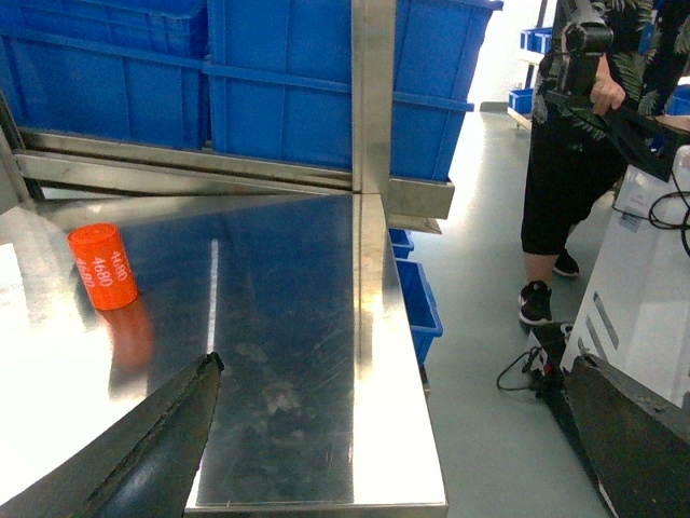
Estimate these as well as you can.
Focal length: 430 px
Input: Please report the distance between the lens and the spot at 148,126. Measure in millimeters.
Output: 831
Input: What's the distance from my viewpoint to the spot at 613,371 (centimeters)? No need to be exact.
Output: 9
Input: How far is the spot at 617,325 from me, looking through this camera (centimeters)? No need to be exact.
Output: 105
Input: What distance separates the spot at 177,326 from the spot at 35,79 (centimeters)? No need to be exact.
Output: 66
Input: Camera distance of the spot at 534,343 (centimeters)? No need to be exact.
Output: 164
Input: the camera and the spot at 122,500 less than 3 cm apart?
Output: nope
